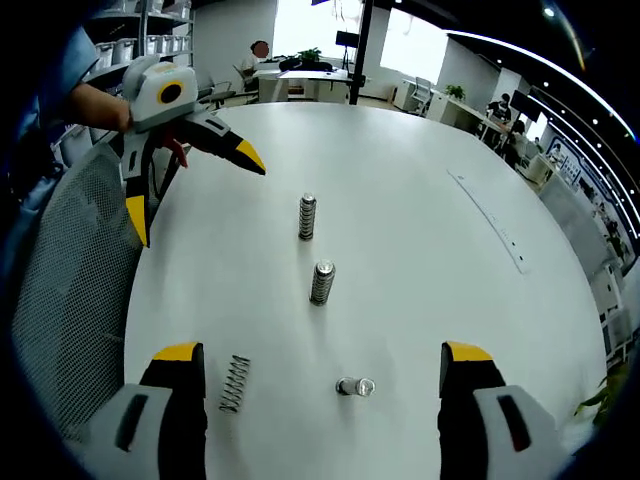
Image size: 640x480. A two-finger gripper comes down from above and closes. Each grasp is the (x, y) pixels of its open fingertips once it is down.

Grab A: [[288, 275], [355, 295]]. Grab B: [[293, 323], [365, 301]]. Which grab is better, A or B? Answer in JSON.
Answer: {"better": "A", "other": "misses"}

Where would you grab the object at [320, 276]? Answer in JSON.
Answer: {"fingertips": [[311, 268], [332, 303]]}

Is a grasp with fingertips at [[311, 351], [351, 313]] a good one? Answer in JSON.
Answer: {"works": false, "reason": "misses"}

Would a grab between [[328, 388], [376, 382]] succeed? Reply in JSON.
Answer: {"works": true}

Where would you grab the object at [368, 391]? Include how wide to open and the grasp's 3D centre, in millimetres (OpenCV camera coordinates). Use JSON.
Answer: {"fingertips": [[313, 390], [390, 381]], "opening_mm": 58, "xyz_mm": [21, 100, 126]}

